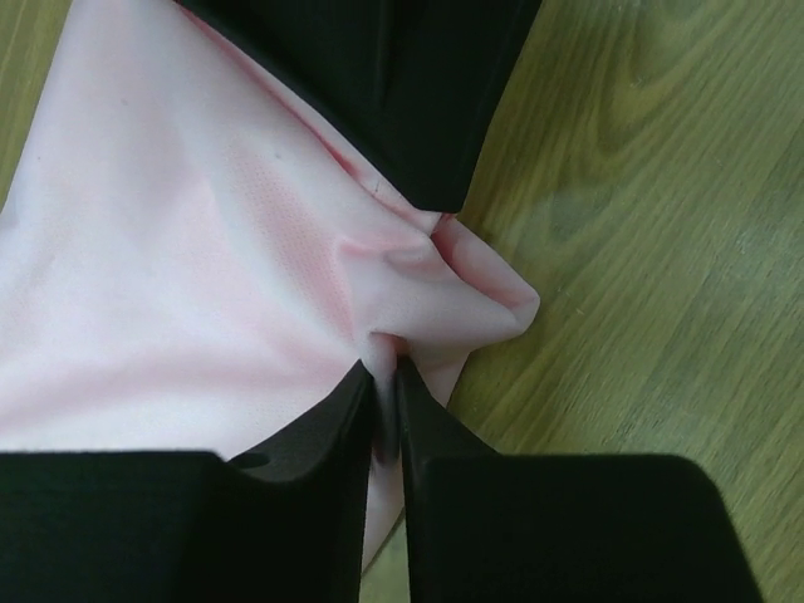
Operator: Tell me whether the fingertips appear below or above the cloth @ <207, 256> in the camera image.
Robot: The fingertips appear below the cloth @ <207, 256> in the camera image.
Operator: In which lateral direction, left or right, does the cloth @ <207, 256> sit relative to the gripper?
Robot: That's left.
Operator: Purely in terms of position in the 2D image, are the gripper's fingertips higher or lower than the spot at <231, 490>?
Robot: The gripper's fingertips are higher in the 2D image.
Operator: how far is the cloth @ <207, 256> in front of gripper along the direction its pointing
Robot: Roughly 4.3cm ahead of the tips.
